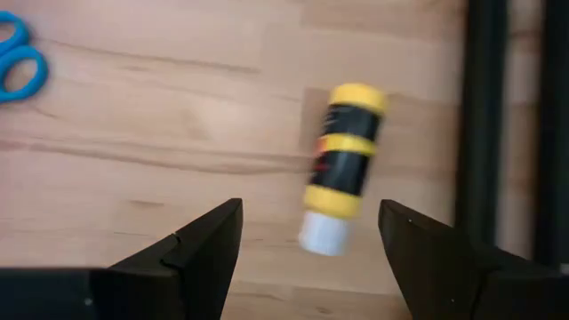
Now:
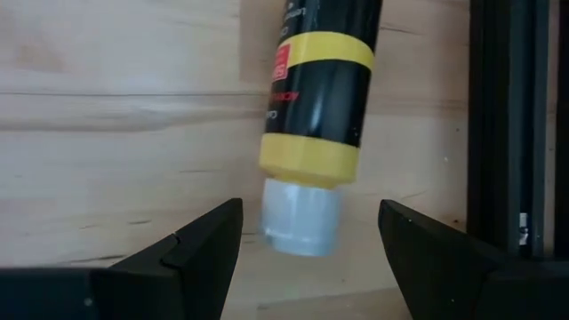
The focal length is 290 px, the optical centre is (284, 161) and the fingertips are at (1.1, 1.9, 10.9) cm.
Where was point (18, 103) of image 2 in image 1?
[185, 155]
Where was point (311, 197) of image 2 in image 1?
[331, 223]
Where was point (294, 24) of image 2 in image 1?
[329, 127]
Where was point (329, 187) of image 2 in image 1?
[342, 218]
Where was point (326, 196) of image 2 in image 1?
[340, 223]
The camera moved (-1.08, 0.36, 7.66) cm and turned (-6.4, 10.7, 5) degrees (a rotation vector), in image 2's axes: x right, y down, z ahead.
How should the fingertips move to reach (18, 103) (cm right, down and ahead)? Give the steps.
In image 1: (185, 155)
Lens distortion: small
Without the rotation = (185, 155) rotated by (6.4, -10.7, -5) degrees = (117, 132)
Disparity in x = 117 - 18 = 99 px
Pixels from centre = 117 - 284 = -167 px
Depth = (focal length * move right - pixels from centre * move ahead) / disparity = (290 * (-1.08) - (-167) * 7.66) / 99 = (-313.2 - (-1279.22)) / 99 = 966.02 / 99 = 9.8 cm
Right of the camera = (x - centre x) * depth / focal length = (18 - 284) * 9.8 / 290 = -9.0 cm
Down from the camera = (y - centre y) * depth / focal length = (103 - 161) * 9.8 / 290 = -2.0 cm
Offset = (right, down, depth) - fingertips = (-9.0, -2.0, 9.8) - (1.1, 1.9, 10.9) = (-10.1, -3.9, -1.1) cm
Would closing now pinch that exact spot? no
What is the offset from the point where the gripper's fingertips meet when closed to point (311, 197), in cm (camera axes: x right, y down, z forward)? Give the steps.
In image 1: (331, 223)
Lens distortion: small
Without the rotation = (331, 223) rotated by (6.4, -10.7, -5) degrees = (280, 187)
Disparity in x = 280 - 311 = -31 px
Pixels from centre = 280 - 284 = -4 px
Depth = (focal length * move right - pixels from centre * move ahead) / disparity = (290 * (-1.08) - (-4) * 7.66) / (-31) = (-313.2 - (-30.64)) / (-31) = -282.56 / (-31) = 9.1 cm
Right of the camera = (x - centre x) * depth / focal length = (311 - 284) * 9.1 / 290 = 0.8 cm
Down from the camera = (y - centre y) * depth / focal length = (197 - 161) * 9.1 / 290 = 1.1 cm
Offset = (right, down, depth) - fingertips = (0.8, 1.1, 9.1) - (1.1, 1.9, 10.9) = (-0.3, -0.8, -1.8) cm
Would closing now pinch that exact spot? maybe
